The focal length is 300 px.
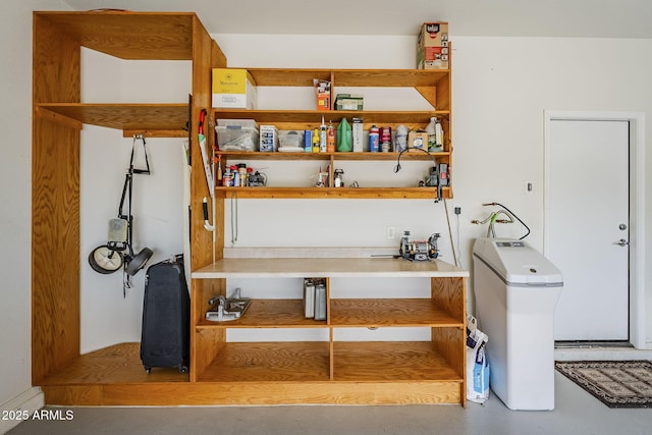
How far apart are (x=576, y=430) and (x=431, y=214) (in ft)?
5.23

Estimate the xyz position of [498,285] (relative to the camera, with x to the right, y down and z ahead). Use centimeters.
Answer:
(115, 45, 198)

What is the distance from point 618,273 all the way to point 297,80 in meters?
3.28

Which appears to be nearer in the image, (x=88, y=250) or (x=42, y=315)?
(x=42, y=315)

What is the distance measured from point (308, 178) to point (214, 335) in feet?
4.69

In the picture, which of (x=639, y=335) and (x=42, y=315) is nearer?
(x=42, y=315)

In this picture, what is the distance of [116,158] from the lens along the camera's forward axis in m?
2.46

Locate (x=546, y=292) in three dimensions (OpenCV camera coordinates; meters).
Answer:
(1.35, 0.46, 1.82)

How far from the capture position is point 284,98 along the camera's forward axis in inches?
99.9

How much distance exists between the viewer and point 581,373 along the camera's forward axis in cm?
230

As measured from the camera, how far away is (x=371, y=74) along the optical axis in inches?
90.8

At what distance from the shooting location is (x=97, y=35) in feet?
7.14

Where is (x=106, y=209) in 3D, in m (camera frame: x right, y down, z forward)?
(-1.79, -0.07, 2.44)

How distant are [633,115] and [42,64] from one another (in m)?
4.60

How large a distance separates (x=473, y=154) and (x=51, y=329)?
3467 millimetres

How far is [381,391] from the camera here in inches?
76.0

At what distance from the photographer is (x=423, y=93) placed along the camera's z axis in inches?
99.1

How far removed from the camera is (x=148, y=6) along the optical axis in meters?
2.22

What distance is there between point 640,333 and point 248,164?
144 inches

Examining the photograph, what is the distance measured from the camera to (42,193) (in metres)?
1.98

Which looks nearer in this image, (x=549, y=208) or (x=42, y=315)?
(x=42, y=315)
